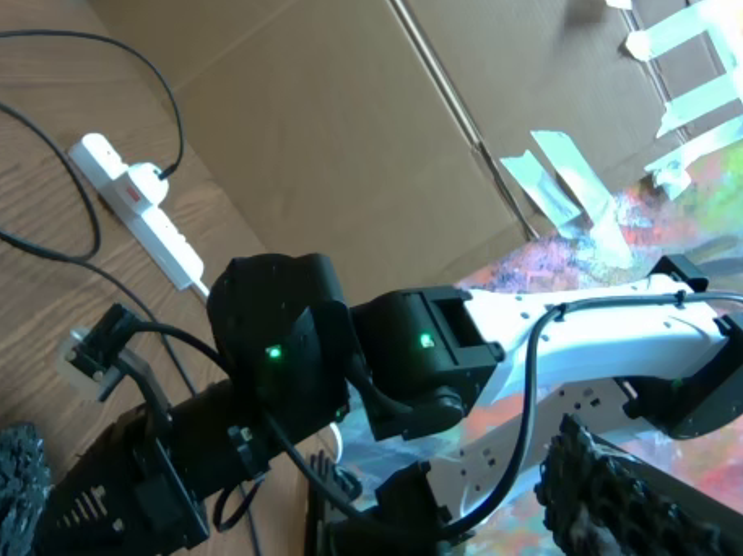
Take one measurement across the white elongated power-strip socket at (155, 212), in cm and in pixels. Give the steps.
Physical size ~ 20.4 cm
Edges: (90, 133), (202, 270)
Apparent size = sqrt((202 - 90)**2 + (270 - 133)**2) = 177 px
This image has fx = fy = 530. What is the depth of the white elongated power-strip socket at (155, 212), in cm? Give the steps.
Distance from the camera = focal length * physical size / apparent size = 530 * 20.4 / 177 = 61.1 cm
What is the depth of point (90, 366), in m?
0.287
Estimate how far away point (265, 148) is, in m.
0.974
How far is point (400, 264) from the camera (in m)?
1.040
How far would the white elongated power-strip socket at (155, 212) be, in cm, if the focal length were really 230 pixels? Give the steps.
Distance from the camera = focal length * physical size / apparent size = 230 * 20.4 / 177 = 26.5 cm
